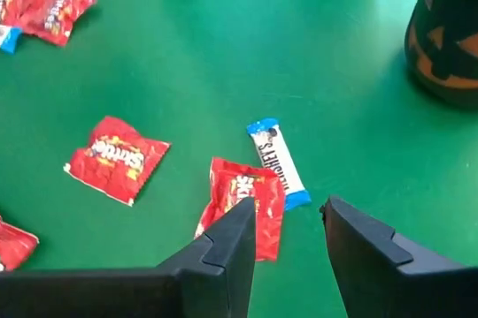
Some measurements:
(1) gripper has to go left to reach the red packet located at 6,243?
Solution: Yes
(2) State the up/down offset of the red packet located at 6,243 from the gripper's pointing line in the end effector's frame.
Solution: Down by 0.096 m
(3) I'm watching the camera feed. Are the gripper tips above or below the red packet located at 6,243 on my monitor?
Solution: Above
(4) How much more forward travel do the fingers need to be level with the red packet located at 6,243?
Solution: 0.105 m
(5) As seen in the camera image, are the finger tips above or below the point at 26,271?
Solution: Above
